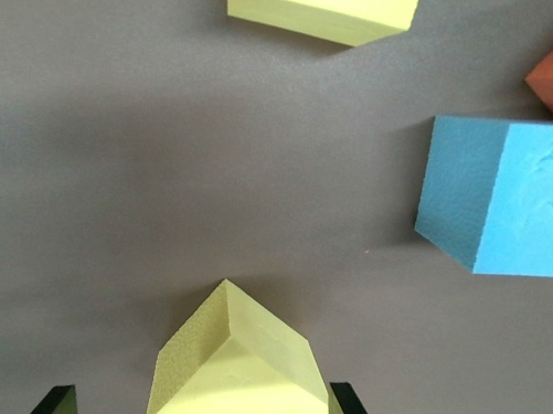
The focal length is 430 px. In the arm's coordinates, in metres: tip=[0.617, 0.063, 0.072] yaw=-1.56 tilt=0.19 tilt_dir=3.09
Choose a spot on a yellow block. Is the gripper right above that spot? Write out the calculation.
Yellow block: pixel (240, 393)
Where the gripper would land: (206, 360)
Error right in the image ~ 0.014 m
Error up in the image ~ -0.016 m
Image right, in the arm's axes = (cos(yaw), sin(yaw)) = (cos(-1.56), sin(-1.56)) = (0.011, -1.000)
Image up, in the arm's axes = (-sin(yaw), cos(yaw)) = (1.000, 0.011)
Move = error right * image right + error up * image up = 0.014 * (0.011, -1.000) + (-0.016) * (1.000, 0.011) = (-0.016, -0.014) m
New position = tip + move = (0.617, 0.063) + (-0.016, -0.014) = (0.601, 0.049) m
Length of the move = sqrt((-0.016)**2 + (-0.014)**2) = 0.021 m
Lined up (within 0.02 m)? 0.021 >= 0.02, so no
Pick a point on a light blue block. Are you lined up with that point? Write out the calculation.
Light blue block: pixel (501, 189)
Where the gripper would land: (206, 360)
Error right in the image ~ 0.113 m
Error up in the image ~ 0.074 m
Image right, in the arm's axes = (cos(yaw), sin(yaw)) = (cos(-1.56), sin(-1.56)) = (0.011, -1.000)
Image up, in the arm's axes = (-sin(yaw), cos(yaw)) = (1.000, 0.011)
Move = error right * image right + error up * image up = 0.113 * (0.011, -1.000) + 0.074 * (1.000, 0.011) = (0.075, -0.112) m
New position = tip + move = (0.617, 0.063) + (0.075, -0.112) = (0.692, -0.049) m
Length of the move = sqrt(0.075**2 + (-0.112)**2) = 0.135 m
Lined up (within 0.02 m)? 0.135 >= 0.02, so no
